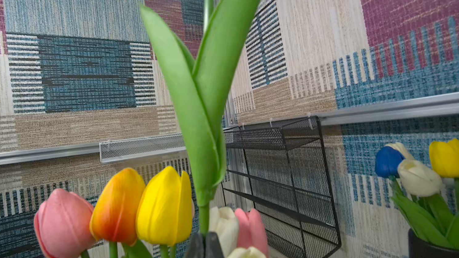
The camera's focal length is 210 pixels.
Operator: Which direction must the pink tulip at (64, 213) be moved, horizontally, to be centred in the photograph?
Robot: right
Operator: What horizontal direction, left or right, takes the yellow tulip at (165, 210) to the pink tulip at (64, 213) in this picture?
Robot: left
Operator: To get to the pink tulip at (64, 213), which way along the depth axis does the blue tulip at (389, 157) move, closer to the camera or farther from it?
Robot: closer
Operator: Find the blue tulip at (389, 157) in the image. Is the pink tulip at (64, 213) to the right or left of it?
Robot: left
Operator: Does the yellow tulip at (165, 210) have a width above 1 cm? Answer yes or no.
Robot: yes
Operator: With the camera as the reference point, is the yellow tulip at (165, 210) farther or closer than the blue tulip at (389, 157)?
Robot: closer
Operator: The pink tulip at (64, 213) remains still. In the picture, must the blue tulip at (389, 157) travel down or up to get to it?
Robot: down
